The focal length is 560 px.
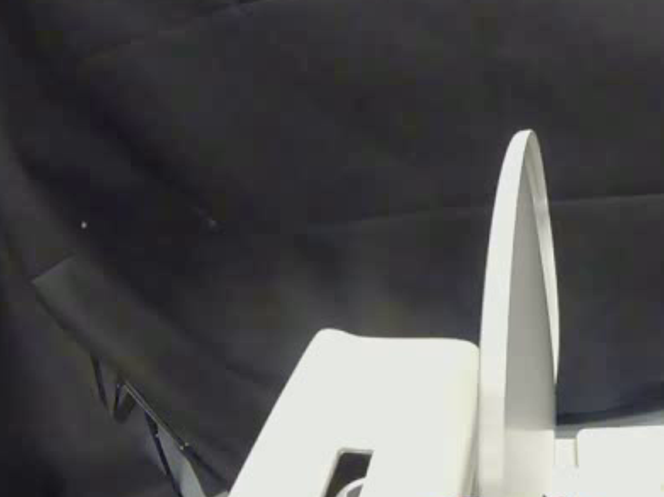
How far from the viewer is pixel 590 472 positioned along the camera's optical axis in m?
0.466

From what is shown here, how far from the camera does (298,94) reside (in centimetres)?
72.6

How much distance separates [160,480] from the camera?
3.912 ft

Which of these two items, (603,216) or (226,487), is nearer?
(603,216)

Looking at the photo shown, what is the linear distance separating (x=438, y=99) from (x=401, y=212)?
0.645 ft

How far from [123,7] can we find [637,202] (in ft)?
2.664

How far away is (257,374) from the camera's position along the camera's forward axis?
43.00 inches

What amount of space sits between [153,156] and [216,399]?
58.9cm

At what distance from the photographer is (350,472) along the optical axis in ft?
1.338

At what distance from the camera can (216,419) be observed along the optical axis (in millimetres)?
1144

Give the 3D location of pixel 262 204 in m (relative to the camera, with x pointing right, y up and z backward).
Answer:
(-0.108, 0.076, -0.845)

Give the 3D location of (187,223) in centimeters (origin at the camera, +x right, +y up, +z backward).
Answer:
(-24.3, 4.9, -90.6)

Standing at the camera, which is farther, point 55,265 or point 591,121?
point 55,265

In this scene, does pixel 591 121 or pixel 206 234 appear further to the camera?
pixel 206 234

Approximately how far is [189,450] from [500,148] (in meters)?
0.974

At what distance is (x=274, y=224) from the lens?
86.1 centimetres

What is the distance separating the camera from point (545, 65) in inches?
23.79

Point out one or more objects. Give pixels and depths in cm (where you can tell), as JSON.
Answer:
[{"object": "toilet lid", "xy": [518, 329]}, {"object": "white toilet tank", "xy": [335, 465], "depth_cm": 41.4}]
